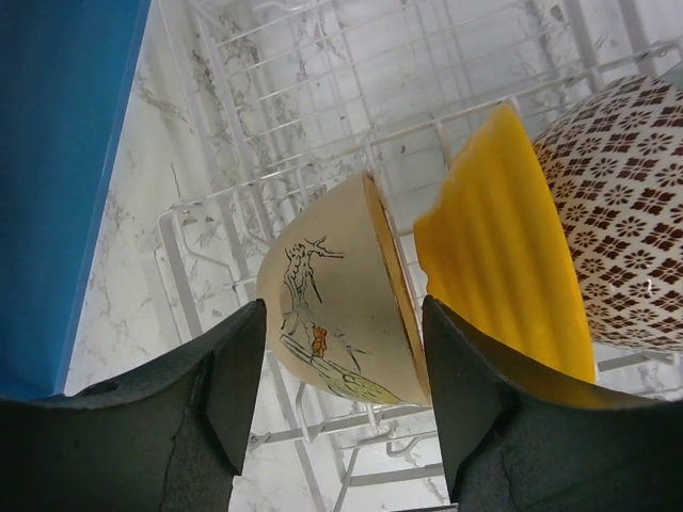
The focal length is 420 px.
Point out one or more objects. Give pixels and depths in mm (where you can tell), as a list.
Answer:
- mesh-patterned bowl [630,224]
- orange bowl [502,245]: 138 mm
- bird drawing [319,342]: 159 mm

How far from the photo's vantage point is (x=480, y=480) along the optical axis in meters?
0.083

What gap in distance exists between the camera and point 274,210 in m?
0.381

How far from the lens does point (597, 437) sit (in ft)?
0.155

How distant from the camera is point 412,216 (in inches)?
14.05

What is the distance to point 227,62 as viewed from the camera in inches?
14.87

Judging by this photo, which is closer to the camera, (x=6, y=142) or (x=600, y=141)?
(x=600, y=141)

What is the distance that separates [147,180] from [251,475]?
1.007 feet

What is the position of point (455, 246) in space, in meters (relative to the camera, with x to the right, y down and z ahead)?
(0.041, -0.004, 0.159)

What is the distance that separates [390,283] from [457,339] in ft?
0.136

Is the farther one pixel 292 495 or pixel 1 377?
pixel 1 377

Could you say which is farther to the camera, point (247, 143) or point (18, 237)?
point (18, 237)

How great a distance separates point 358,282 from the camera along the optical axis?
0.478 feet

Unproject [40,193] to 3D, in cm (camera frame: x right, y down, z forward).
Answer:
(-31.0, -6.4, 41.7)

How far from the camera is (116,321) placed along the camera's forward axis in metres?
0.426

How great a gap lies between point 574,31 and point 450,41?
9.3 cm

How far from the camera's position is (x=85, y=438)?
48 millimetres

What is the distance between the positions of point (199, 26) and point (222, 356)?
383mm
